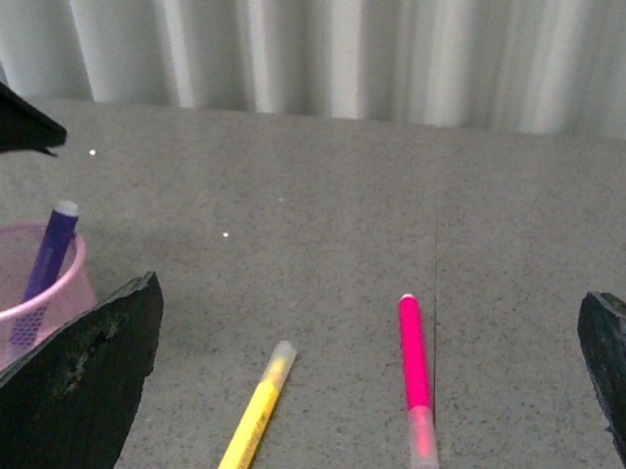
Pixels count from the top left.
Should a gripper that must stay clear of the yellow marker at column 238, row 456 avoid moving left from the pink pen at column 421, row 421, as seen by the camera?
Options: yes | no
yes
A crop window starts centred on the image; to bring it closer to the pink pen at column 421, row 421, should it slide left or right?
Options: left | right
right
